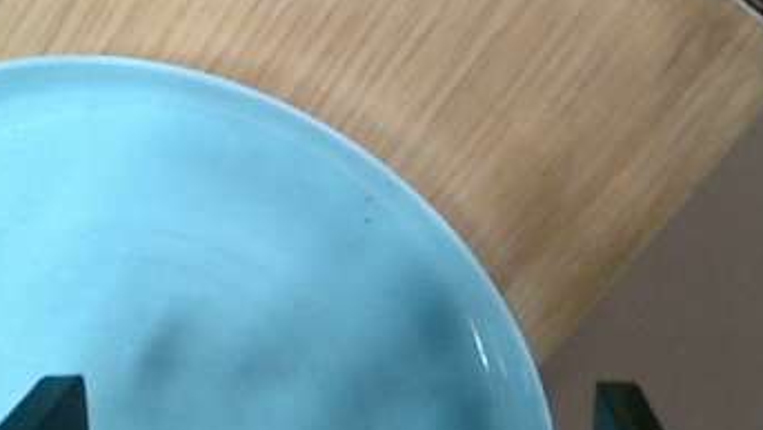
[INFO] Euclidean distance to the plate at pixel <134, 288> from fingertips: 5.2 centimetres
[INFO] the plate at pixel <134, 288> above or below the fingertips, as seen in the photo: above
